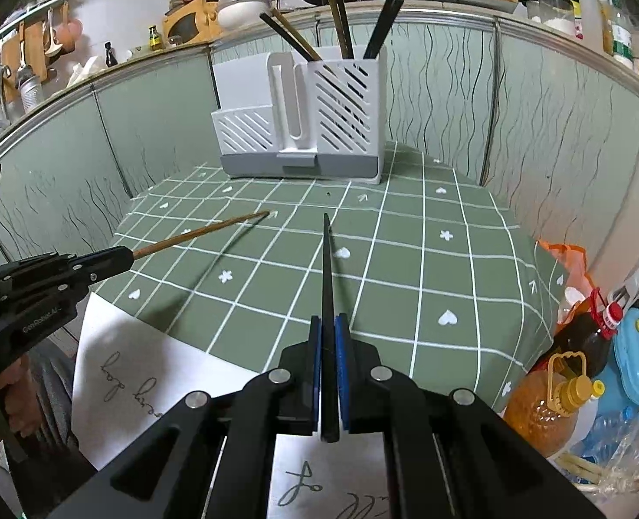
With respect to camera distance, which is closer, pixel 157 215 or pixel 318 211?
pixel 318 211

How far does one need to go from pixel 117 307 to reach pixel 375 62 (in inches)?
14.89

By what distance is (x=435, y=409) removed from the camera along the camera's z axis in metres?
0.066

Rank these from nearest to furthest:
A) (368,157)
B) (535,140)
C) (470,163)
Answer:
(368,157) < (535,140) < (470,163)

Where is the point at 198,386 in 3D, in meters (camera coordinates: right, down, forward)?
(-0.086, 0.090, 0.161)

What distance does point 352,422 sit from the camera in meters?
0.065

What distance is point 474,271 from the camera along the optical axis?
21.2 centimetres

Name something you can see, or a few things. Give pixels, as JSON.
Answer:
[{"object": "black chopstick", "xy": [327, 265]}]

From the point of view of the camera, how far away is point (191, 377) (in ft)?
0.544

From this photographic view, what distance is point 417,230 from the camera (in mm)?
259

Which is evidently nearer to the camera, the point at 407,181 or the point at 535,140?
the point at 407,181

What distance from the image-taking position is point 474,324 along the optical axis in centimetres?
17.4

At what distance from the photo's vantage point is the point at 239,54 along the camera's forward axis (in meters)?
0.651

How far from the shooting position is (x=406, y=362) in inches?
6.43

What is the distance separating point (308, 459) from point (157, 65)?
0.989m

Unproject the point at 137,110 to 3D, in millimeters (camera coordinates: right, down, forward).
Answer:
(-558, -454, 578)

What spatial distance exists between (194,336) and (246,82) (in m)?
0.321

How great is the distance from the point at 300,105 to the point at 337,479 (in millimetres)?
363
